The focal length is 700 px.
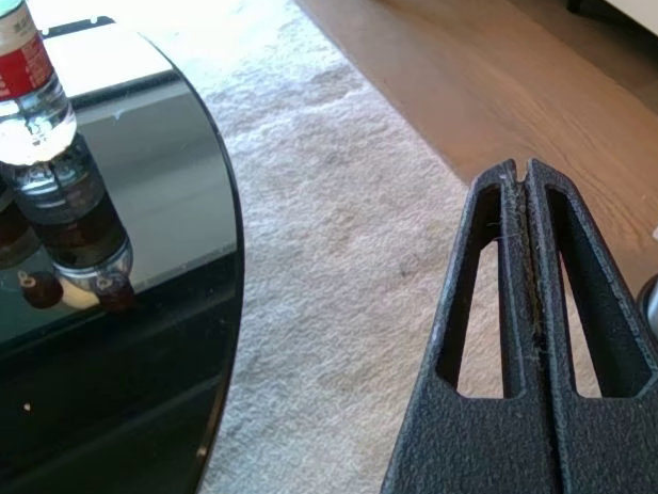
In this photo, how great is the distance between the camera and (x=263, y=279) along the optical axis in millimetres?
1020

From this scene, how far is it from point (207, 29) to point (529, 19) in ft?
2.187

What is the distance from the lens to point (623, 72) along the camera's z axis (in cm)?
130.5

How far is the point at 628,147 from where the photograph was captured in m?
1.161

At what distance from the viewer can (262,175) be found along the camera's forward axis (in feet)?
3.812

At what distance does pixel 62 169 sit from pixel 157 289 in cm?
13.4

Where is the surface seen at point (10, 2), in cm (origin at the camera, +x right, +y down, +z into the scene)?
(-18.8, -14.7, 45.8)

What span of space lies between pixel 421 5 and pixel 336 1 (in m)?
0.184

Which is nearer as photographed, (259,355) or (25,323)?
(25,323)

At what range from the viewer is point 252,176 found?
115.9 centimetres

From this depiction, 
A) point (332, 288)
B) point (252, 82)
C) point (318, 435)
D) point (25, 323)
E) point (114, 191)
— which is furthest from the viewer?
point (252, 82)

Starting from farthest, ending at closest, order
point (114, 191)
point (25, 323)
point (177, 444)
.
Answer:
point (114, 191), point (25, 323), point (177, 444)

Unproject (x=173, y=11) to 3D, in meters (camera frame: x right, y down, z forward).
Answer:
(-0.312, -0.483, 1.504)

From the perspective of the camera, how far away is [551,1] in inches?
58.97

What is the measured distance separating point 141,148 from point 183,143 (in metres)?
0.030

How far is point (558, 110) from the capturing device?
1.240 metres

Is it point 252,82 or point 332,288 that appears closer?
point 332,288

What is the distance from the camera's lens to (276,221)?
109.1 centimetres

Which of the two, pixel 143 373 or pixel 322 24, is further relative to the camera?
pixel 322 24

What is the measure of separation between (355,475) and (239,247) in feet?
1.444

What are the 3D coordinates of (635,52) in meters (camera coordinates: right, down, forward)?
(0.625, -0.400, 1.348)

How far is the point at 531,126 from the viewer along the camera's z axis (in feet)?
3.972

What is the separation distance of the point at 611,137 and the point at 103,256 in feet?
3.188
